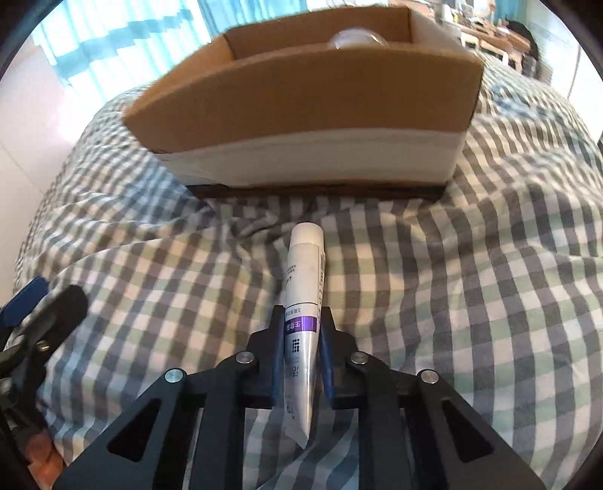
For the spot at (393, 335) versus the cardboard box at pixel (301, 94), closer to the camera is the cardboard box at pixel (301, 94).
Out of the white tube at pixel (304, 271) and the dark flat board at pixel (316, 192), closest to the camera is the white tube.
Seen from the camera, of the spot at (383, 384) and the spot at (222, 237) the further one is the spot at (222, 237).
Between the spot at (347, 188) and the spot at (264, 106), the one more in the foreground is the spot at (264, 106).
Depth-wise, of the spot at (132, 365) and the spot at (240, 197), the nearer is the spot at (132, 365).
Measured in 3D, the distance from the dark flat board at pixel (316, 192) to the cardboard box at pixel (301, 94) is seventy-seven millimetres.
